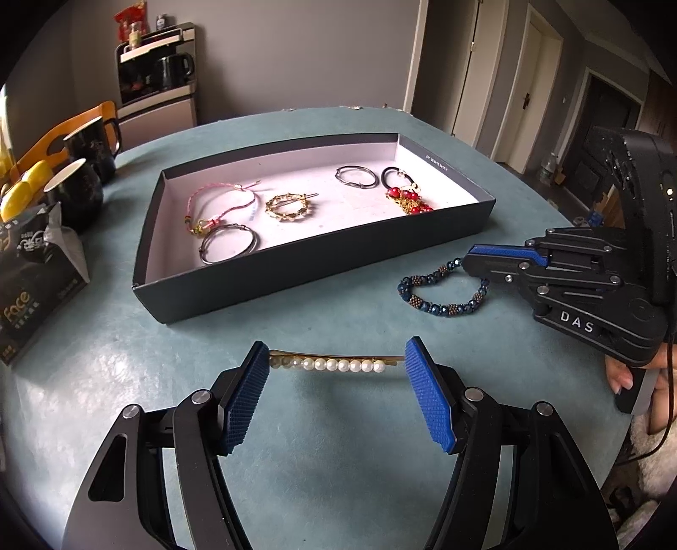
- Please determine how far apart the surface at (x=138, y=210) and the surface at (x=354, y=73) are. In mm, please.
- Straight line: 1514 mm.
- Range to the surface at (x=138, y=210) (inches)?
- Roughly 9.0 in from the viewpoint.
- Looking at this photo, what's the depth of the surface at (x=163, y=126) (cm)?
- Roughly 72.4 cm.
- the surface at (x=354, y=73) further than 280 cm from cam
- no
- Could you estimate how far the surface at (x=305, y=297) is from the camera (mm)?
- 172 mm.
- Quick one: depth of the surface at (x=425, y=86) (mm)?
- That's 1720 mm.
